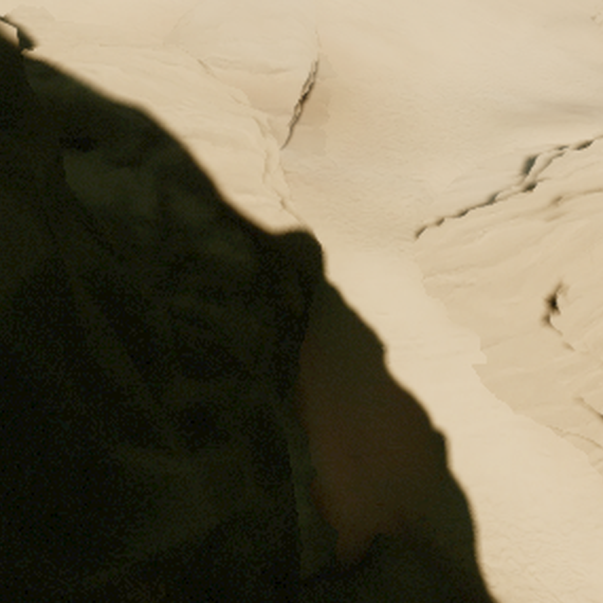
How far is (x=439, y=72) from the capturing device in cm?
4442

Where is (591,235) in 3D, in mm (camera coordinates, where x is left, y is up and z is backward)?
(-12847, 2974, -29415)

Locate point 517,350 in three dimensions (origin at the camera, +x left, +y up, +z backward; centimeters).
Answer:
(-983, -200, -3136)

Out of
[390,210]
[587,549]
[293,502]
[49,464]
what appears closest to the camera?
[49,464]

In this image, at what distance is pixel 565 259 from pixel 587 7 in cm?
3889

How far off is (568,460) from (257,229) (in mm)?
18275

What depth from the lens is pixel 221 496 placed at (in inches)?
223

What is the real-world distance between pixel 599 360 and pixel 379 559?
39.1 feet

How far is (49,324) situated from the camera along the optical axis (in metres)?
4.46

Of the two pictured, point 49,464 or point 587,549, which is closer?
point 49,464

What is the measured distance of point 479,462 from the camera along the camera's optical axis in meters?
31.2

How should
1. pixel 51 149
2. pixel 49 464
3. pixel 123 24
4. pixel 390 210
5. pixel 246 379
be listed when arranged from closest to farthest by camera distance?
pixel 49 464
pixel 51 149
pixel 246 379
pixel 390 210
pixel 123 24

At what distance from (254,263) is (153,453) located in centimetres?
1715

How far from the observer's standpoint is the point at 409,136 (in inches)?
1577

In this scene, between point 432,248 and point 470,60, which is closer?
point 432,248

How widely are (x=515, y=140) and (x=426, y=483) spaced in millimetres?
21370

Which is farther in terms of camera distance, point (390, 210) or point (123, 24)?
point (123, 24)

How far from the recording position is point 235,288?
863 inches

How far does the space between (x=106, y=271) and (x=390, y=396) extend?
25.8 m

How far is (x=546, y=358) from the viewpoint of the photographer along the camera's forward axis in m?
30.7

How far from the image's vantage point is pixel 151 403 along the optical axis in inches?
227

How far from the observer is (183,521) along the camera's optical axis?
537cm

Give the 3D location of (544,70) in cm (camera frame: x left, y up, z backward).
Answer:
(-1830, 1723, -4765)
